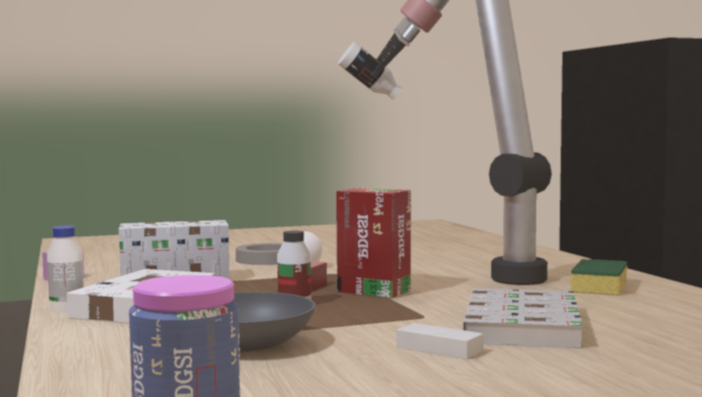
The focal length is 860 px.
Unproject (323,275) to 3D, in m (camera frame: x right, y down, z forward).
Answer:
(-0.044, 0.122, 1.380)

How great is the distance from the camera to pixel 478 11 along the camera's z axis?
55.81 inches

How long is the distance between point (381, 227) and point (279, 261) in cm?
16.4

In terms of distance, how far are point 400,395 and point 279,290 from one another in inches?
16.74

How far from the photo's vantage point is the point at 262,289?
136.4cm

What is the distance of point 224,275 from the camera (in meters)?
1.41

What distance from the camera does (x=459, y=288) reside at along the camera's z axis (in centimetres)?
136.2

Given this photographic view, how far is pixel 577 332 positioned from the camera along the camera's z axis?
39.61 inches

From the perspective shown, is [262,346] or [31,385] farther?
[262,346]

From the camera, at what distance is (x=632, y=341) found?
1037 mm

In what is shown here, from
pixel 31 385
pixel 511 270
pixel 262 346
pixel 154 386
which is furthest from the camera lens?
pixel 511 270

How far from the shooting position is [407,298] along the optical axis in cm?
128.5

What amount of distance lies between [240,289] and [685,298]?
672 millimetres

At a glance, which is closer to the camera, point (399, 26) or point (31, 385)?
point (31, 385)

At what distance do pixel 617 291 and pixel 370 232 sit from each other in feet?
1.25

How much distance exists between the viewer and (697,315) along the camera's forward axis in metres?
1.17

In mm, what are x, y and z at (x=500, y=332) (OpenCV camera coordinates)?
(177, 159, 1024)
